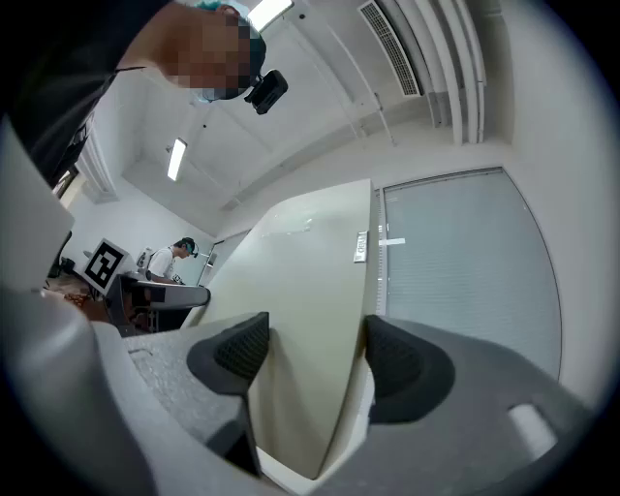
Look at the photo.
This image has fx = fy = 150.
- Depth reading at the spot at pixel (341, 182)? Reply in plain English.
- Looking through the camera, the spot at pixel (341, 182) is about 1.58 metres away.
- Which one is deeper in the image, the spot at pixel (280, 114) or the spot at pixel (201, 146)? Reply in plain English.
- Of the spot at pixel (201, 146) and the spot at pixel (280, 114), the one sitting further away is the spot at pixel (201, 146).
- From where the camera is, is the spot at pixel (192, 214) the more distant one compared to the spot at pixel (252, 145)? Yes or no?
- yes
